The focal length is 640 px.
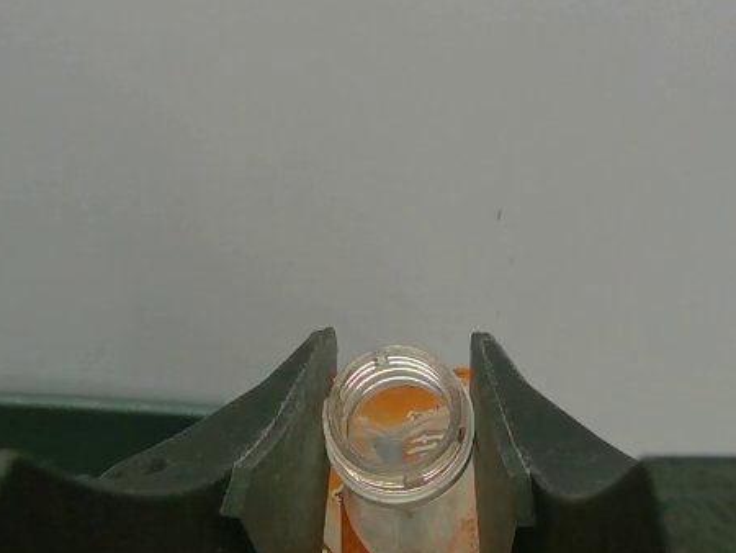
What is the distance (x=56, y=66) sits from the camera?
1.068 ft

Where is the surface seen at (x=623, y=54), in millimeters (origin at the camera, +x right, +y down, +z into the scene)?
(141, -123, 340)

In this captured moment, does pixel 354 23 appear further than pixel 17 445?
No

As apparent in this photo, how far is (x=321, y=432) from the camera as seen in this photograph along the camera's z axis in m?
0.121

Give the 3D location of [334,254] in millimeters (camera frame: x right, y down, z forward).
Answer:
(-19, -13, 375)

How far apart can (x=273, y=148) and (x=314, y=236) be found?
0.179ft

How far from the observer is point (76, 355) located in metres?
0.383

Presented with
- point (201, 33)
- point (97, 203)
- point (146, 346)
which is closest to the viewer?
point (201, 33)

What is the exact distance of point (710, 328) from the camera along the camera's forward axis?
0.410 metres

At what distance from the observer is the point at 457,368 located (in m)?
0.405

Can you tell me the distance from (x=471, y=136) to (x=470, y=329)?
121mm

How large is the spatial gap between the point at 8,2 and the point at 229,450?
31.2 cm

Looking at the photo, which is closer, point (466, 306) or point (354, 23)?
point (354, 23)

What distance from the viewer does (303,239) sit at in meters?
0.370

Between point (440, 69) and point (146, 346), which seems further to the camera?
point (146, 346)

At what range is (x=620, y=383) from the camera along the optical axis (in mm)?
421

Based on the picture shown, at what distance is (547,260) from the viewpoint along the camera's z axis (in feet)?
1.266

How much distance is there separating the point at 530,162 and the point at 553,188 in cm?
2.2

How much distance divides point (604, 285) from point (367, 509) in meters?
0.304

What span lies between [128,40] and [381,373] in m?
0.264

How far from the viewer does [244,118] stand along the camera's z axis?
13.48 inches

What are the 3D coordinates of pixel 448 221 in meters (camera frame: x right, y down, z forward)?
(0.048, -0.032, 0.372)

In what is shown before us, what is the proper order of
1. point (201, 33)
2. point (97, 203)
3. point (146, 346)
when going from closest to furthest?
point (201, 33) < point (97, 203) < point (146, 346)
